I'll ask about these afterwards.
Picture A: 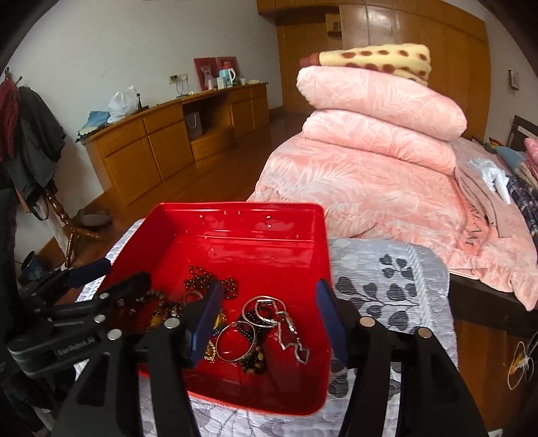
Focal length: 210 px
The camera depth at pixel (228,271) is 271 mm.
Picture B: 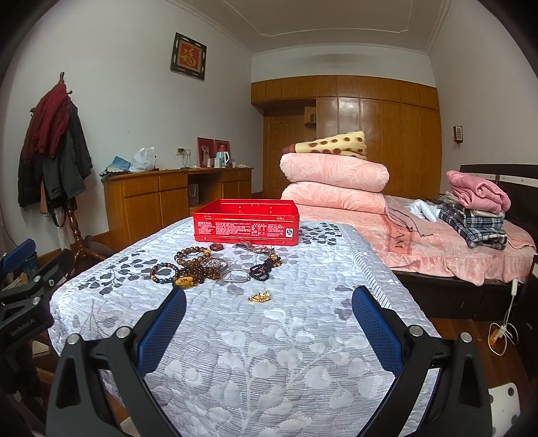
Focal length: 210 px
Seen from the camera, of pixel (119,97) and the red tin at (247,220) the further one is pixel (119,97).
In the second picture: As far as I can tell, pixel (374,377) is 133 mm from the camera.
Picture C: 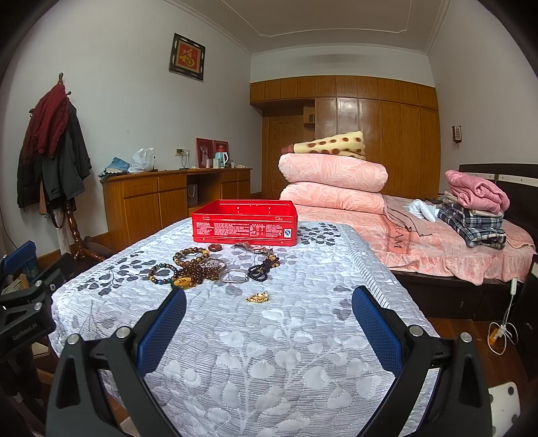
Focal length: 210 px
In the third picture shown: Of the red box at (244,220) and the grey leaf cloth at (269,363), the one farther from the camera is the red box.
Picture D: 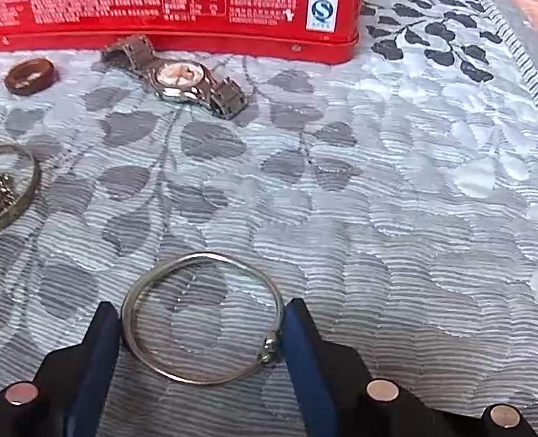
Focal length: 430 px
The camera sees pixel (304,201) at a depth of 165 mm.
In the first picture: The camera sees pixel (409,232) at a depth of 509 mm.
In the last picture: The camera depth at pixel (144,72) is 207 mm.
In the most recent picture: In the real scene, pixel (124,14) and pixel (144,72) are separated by 39 mm, point to point.
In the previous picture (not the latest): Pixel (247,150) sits 3941 mm from the camera.
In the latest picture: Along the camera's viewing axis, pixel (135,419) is 110 mm out.
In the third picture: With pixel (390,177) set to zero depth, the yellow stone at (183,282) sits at -2761 mm.
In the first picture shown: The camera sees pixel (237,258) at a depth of 288 mm.
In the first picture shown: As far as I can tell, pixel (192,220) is 306 mm from the camera.
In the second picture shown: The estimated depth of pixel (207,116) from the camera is 2725 mm.
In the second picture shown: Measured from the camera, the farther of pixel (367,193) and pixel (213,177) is pixel (213,177).
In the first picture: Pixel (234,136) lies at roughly 2080 mm from the camera.
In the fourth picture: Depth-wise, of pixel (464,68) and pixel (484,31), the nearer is pixel (464,68).
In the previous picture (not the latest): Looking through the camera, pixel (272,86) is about 3440 mm away.
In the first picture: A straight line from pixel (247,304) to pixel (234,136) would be 2184 mm long.
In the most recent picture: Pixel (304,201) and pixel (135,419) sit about 99 mm from each other.
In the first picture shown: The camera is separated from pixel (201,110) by 1809 mm.
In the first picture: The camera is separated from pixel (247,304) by 228 mm.
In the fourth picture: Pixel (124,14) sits 208 mm from the camera.
